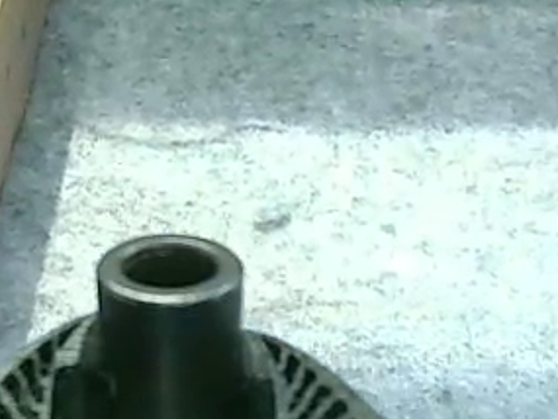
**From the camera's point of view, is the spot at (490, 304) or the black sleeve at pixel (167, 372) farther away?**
The spot at (490, 304)

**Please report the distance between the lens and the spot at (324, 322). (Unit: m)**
0.247 m

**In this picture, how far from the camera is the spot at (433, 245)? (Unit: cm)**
27.0 cm

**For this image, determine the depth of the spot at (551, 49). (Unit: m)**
0.334 m

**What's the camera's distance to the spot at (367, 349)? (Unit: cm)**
24.4 cm

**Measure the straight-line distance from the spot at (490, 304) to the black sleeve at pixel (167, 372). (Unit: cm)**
17.3 cm

